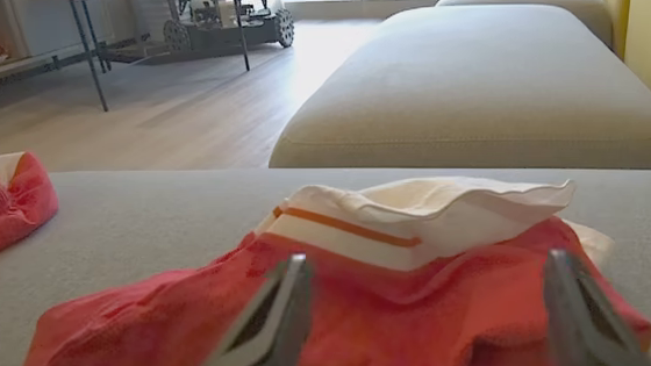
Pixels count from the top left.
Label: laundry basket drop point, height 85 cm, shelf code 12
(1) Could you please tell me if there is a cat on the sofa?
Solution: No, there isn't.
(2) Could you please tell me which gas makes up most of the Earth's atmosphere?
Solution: Nitrogen
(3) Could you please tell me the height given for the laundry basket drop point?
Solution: 85 cm
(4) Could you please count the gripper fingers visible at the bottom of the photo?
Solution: There are two gripper fingers visible.
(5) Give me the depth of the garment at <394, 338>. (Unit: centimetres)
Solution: approx. 22 cm
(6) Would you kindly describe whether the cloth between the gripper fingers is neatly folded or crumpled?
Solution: It is loosely crumpled.
